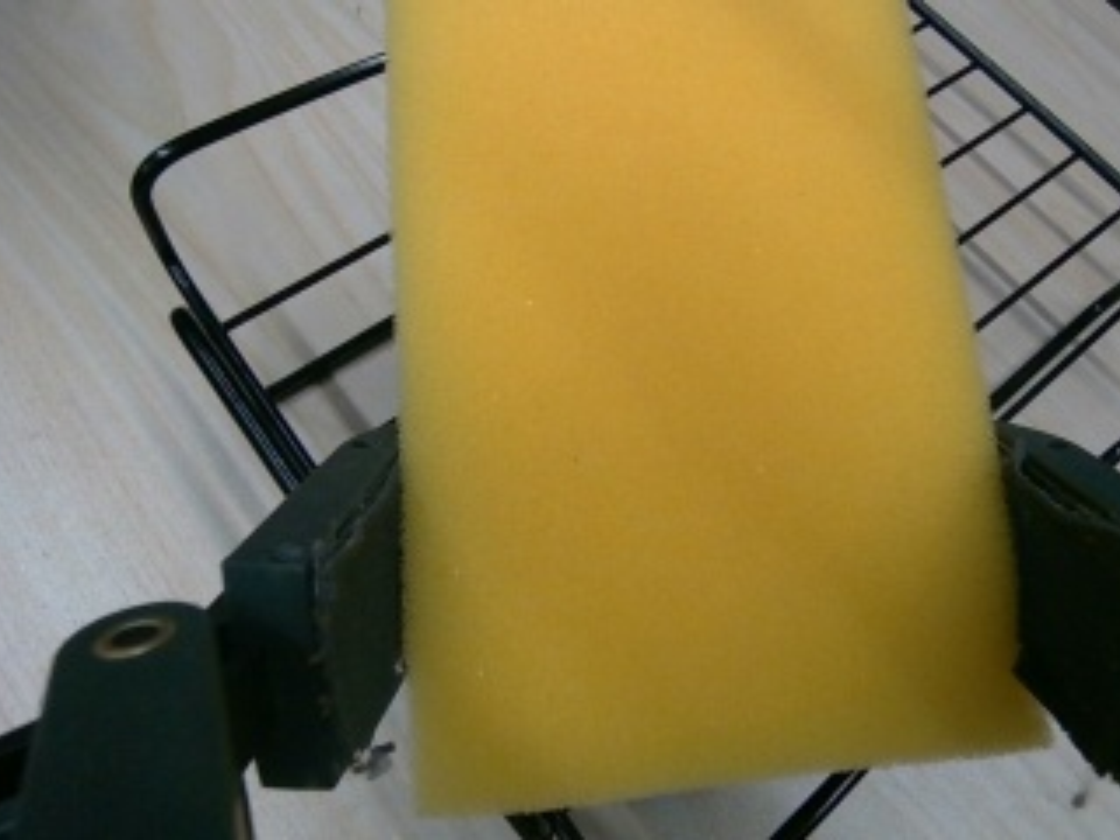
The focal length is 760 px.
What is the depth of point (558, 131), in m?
0.090
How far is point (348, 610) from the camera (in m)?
0.071
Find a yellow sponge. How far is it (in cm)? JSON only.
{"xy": [708, 561], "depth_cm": 8.4}
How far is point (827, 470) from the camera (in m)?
0.085
